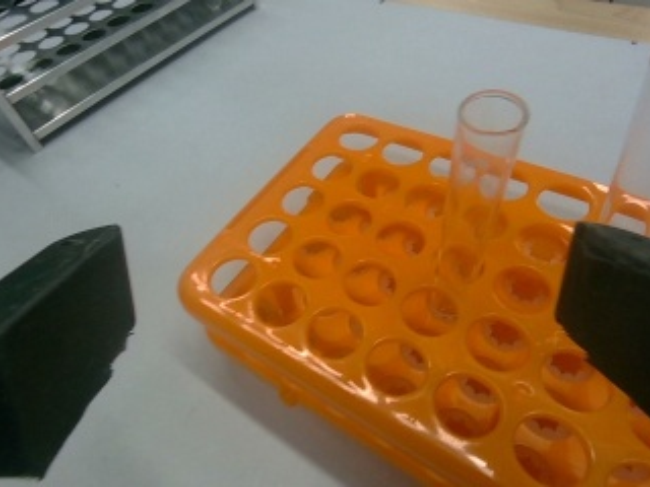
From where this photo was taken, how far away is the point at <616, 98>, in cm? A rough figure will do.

28 centimeters, roughly.

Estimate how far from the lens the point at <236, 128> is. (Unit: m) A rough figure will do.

That's 0.30 meters.

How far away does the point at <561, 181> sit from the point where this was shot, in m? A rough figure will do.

Approximately 0.17 meters.

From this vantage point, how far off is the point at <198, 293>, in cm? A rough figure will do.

About 16 centimeters from the camera.

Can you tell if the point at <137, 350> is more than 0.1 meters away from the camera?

yes

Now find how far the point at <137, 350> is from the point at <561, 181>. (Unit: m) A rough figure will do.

The distance is about 0.20 meters.

